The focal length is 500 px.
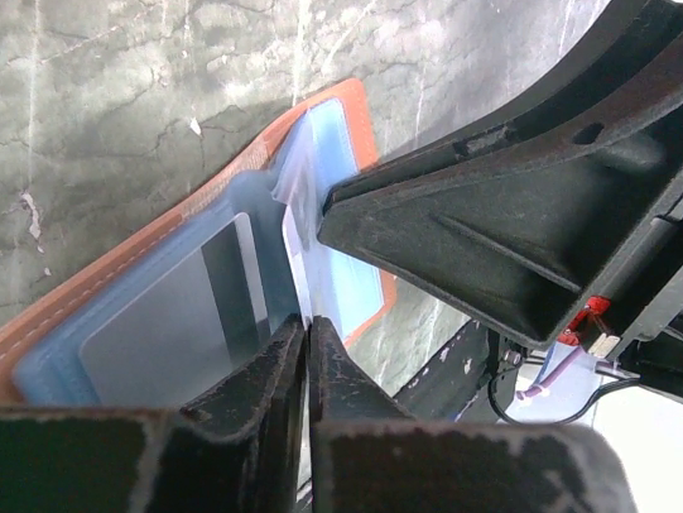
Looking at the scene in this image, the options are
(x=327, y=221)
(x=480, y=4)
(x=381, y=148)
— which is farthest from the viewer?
(x=480, y=4)

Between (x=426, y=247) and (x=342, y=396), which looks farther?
(x=426, y=247)

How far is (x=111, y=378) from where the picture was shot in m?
0.12

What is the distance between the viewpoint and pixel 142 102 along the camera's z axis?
0.12 meters

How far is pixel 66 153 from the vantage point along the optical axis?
0.11m

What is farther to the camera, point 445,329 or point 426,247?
point 445,329

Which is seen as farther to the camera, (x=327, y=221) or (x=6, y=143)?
(x=327, y=221)

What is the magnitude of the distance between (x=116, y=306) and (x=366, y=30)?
0.13 meters

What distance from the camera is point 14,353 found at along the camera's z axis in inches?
4.39

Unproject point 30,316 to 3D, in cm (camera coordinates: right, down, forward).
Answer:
(-7.3, 1.4, 11.4)

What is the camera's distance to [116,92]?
12.0cm

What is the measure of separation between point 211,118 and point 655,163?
0.397 ft

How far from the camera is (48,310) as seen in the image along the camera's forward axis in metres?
0.12

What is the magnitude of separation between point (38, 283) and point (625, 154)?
0.495 ft

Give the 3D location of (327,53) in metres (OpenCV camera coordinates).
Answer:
(-0.005, -0.069, 0.170)

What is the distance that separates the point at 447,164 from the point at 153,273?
9.9 cm

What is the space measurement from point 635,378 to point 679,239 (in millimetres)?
250

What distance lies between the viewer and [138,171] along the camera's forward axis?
12.8cm

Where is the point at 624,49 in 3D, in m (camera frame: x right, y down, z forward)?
(0.085, -0.062, 0.150)

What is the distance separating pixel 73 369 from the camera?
111mm

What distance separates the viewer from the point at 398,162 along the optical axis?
0.549ft

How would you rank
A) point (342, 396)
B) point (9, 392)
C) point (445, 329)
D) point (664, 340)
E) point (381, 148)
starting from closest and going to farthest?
point (342, 396), point (9, 392), point (381, 148), point (445, 329), point (664, 340)

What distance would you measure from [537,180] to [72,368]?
13.1cm
